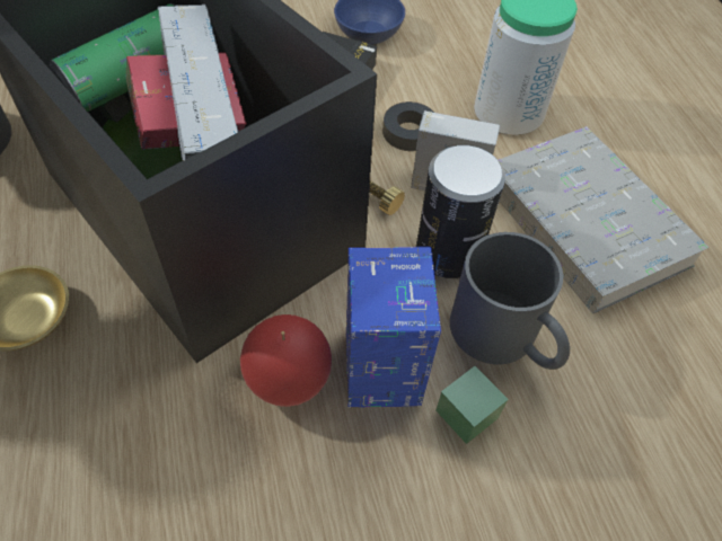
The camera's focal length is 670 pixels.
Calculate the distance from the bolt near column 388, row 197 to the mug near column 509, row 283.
Straight line: 150 mm.

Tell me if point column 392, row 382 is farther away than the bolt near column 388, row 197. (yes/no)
No.

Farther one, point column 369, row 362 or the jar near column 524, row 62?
The jar near column 524, row 62 is more distant.

